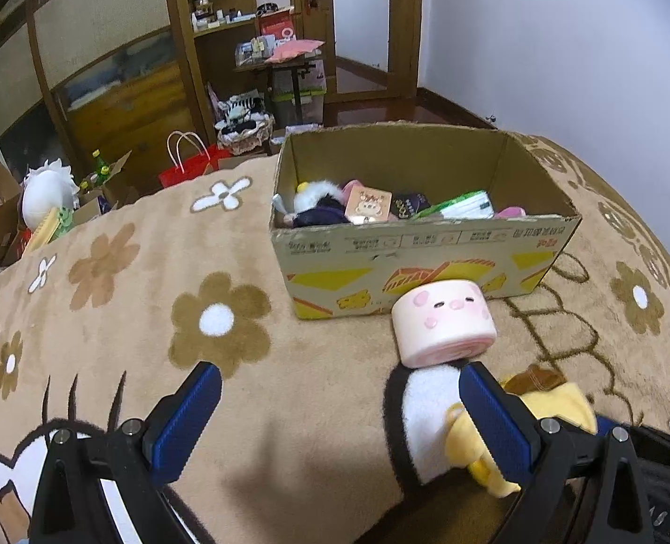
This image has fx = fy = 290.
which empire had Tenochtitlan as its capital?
The Aztec Empire had its capital at Tenochtitlan.
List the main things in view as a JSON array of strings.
["open cardboard box with small items", "pink cylindrical item with a pig face", "yellow plush-looking item", "tan floral blanket", "red bag with white handles", "cluttered small table", "wooden furniture", "pale wall", "two gripper fingers with blue pads"]
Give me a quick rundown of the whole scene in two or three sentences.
The gripper is over a bed or similar surface covered with a tan floral blanket, with an open cardboard box of small items on it. A pink cylindrical item with a cartoon pig face sits in front of the box, and a yellow plush-looking item is by the right finger. Behind are wooden furniture, a cluttered small table and a pale wall.
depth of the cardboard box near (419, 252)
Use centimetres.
18.9
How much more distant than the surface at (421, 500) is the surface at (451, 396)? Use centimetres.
5.0
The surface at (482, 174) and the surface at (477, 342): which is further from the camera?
surface at (482, 174)
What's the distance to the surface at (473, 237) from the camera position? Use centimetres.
17.8
